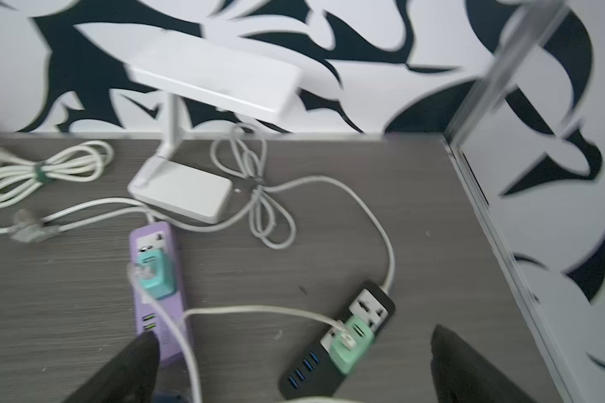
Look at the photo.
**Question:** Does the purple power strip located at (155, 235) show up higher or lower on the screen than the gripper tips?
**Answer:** higher

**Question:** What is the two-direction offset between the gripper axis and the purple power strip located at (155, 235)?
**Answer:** 7.8 inches to the left, 5.6 inches down

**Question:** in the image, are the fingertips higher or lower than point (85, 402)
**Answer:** higher

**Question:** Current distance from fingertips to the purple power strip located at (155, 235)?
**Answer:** 13.6 inches

